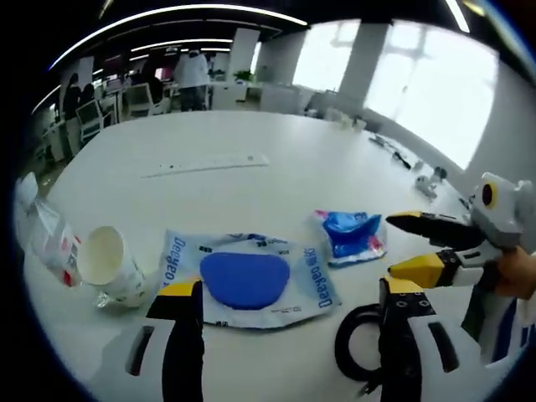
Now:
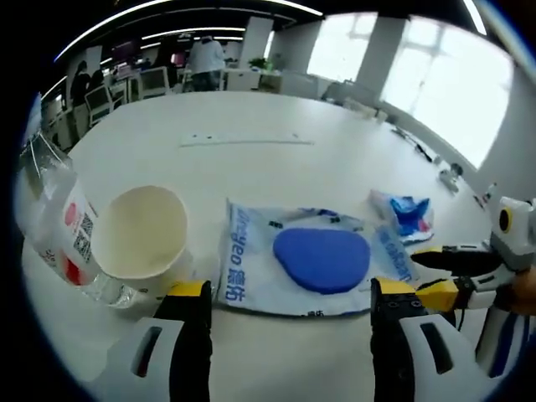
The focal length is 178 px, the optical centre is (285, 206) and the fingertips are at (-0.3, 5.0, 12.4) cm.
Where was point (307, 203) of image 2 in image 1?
[241, 228]
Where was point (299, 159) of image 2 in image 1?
[250, 183]
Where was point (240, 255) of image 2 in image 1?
[174, 272]
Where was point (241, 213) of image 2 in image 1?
[177, 240]
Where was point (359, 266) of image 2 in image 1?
[275, 288]
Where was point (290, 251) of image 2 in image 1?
[211, 273]
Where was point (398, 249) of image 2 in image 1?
[321, 273]
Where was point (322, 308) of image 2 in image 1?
[227, 320]
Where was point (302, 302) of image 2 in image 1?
[216, 314]
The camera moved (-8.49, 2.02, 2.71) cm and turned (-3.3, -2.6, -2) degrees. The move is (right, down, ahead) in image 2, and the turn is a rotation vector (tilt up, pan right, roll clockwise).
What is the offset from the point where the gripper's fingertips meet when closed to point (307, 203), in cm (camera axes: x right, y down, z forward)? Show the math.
Same point in image 1: (241, 228)
Lens distortion: small
Without the rotation = (241, 228) rotated by (3.3, 2.6, 2) degrees = (249, 216)
Shift in x = 249 - 307 = -58 px
Pixels from centre = 249 - 285 = -36 px
Depth = (focal length · move right - pixels from centre · move ahead) / shift = (178 · (-8.49) - (-36) · 2.71) / (-58) = (-1511.22 - (-97.56)) / (-58) = -1413.66 / (-58) = 24.4 cm
Right of the camera = (x - centre x) · depth / focal length = (307 - 285) · 24.4 / 178 = 3.0 cm
Down from the camera = (y - centre y) · depth / focal length = (203 - 206) · 24.4 / 178 = -0.4 cm
From the fingertips = (right, down, depth) - fingertips = (3.0, -0.4, 24.4) - (-0.3, 5.0, 12.4) = (3.3, -5.4, 12.0) cm
Between the fingers? no
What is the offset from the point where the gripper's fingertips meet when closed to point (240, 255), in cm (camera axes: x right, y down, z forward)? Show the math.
Same point in image 1: (174, 272)
Lens distortion: too large to triangulate
Depth ≈ 14.8 cm
Right of the camera ≈ -3.9 cm
Down from the camera ≈ 4.2 cm
From the fingertips = (right, down, depth) - fingertips = (-3.9, 4.2, 14.8) - (-0.3, 5.0, 12.4) = (-3.6, -0.8, 2.4) cm
Between the fingers? no
